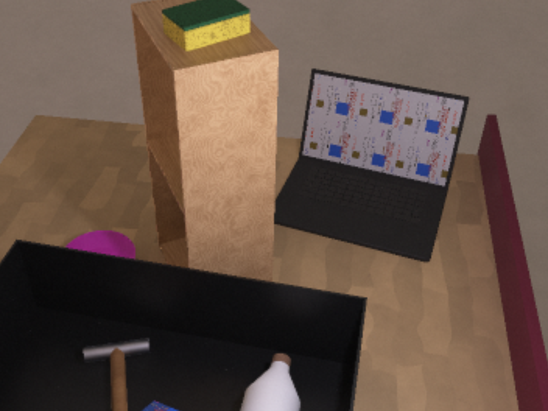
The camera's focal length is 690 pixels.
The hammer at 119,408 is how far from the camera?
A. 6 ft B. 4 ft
B. 4 ft
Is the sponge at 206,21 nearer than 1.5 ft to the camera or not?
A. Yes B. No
B. No
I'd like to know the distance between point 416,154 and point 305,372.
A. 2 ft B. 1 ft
A. 2 ft
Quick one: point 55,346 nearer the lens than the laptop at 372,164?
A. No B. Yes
B. Yes
